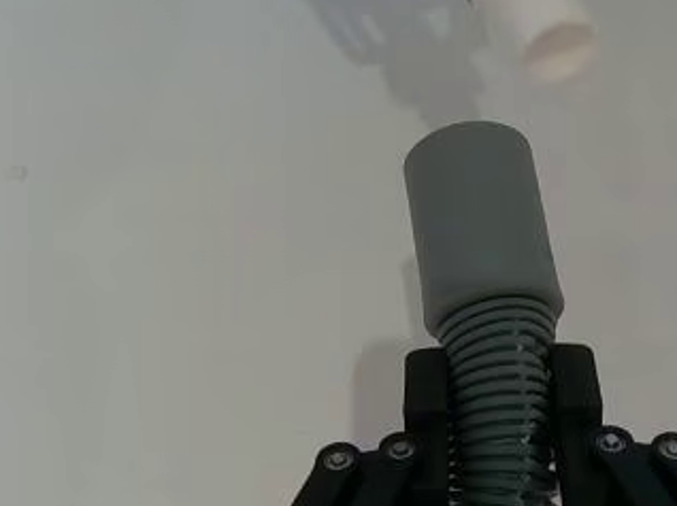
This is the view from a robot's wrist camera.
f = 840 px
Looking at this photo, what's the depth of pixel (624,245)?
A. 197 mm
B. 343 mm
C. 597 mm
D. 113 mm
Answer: B
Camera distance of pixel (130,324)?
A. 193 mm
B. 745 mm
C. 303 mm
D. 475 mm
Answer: C
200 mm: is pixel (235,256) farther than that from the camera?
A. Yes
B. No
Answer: A
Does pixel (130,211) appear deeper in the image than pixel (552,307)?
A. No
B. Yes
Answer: B
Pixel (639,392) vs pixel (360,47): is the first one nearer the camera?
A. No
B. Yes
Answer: B
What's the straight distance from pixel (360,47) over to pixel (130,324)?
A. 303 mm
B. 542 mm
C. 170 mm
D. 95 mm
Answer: C
